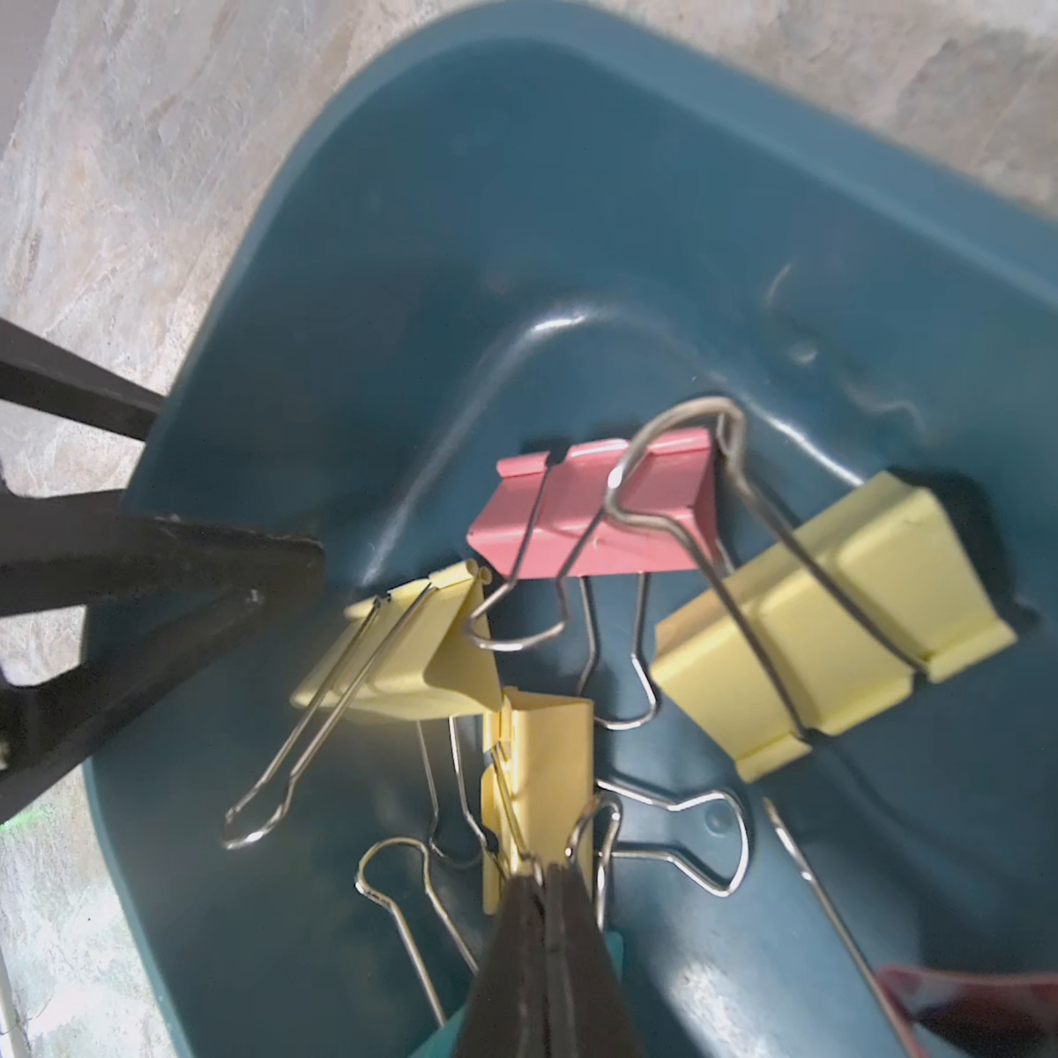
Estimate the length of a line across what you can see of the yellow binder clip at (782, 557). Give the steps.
Physical size ~ 4.8 cm
Edges: (658, 625), (914, 486)
Size in the image = sqrt((914 - 658)**2 + (625 - 486)**2) = 291 px
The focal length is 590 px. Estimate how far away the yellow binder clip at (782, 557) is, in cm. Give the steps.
Distance from the camera = focal length * physical size / size in the image = 590 * 4.8 / 291 = 9.7 cm
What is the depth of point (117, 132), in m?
0.270
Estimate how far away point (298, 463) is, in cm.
14.0
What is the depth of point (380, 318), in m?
0.126
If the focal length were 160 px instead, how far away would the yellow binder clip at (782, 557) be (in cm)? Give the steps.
Distance from the camera = focal length * physical size / size in the image = 160 * 4.8 / 291 = 2.6 cm
